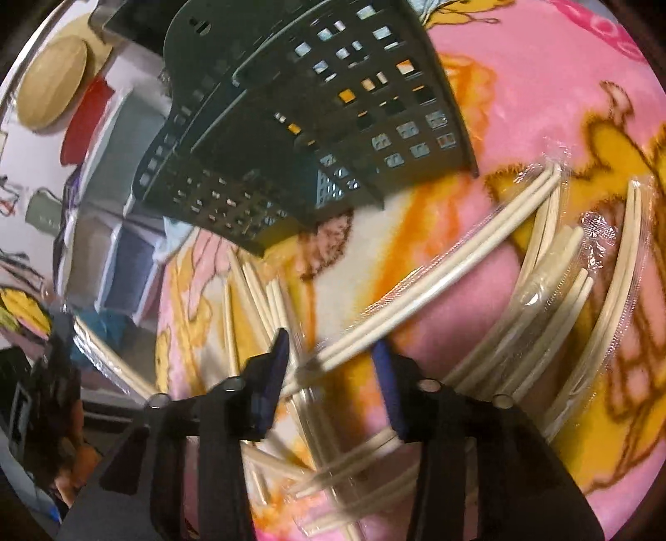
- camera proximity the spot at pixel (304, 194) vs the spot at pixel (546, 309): The spot at pixel (546, 309).
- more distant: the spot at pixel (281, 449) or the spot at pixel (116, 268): The spot at pixel (116, 268).
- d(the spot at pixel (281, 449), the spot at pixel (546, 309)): 167 mm.
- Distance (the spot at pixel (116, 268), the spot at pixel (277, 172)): 792 mm.
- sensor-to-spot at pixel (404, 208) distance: 133 mm.
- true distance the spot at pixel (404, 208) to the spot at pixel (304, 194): 57 mm.
